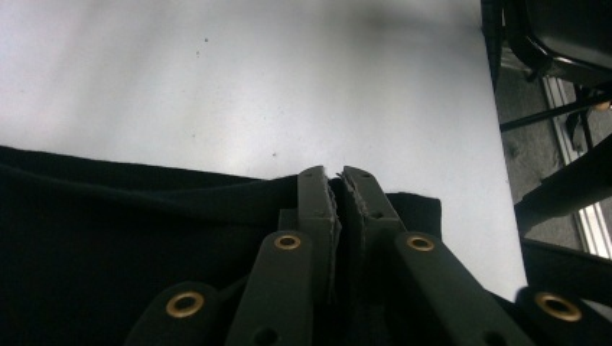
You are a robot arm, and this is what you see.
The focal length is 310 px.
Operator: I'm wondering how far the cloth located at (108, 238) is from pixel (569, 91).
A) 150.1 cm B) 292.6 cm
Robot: A
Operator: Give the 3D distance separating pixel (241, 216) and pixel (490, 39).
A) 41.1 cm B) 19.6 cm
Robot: B
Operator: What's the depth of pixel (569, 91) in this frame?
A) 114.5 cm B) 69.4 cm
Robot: A
